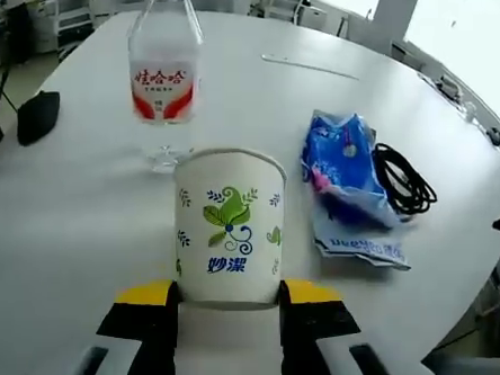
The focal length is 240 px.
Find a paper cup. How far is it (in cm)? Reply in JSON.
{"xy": [230, 188], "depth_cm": 9.6}
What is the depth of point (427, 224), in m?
0.224
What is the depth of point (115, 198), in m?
0.190
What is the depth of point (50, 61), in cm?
202.6
